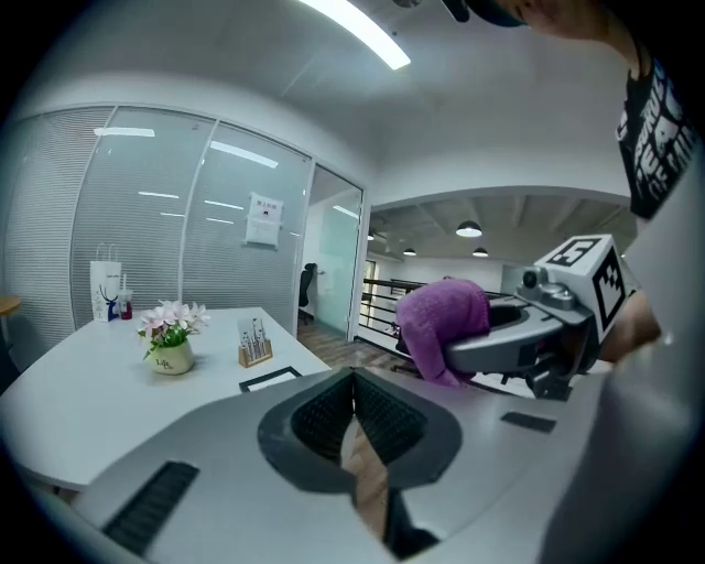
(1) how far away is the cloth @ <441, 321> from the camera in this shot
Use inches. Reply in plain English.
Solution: Seen from the camera, the cloth @ <441, 321> lies at a depth of 4.5 in.
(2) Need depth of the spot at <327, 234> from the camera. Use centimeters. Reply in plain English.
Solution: The range from the camera to the spot at <327, 234> is 303.6 cm.
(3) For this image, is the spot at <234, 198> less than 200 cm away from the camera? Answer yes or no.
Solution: Yes
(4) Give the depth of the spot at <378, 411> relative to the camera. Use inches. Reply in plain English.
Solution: The spot at <378, 411> appears at a camera distance of 2.9 in.
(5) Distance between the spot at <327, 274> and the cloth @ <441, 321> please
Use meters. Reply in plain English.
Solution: The direct distance between the spot at <327, 274> and the cloth @ <441, 321> works out to 2.977 m.
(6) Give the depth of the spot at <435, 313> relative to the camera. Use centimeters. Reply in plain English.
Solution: The spot at <435, 313> has a depth from the camera of 11.5 cm.
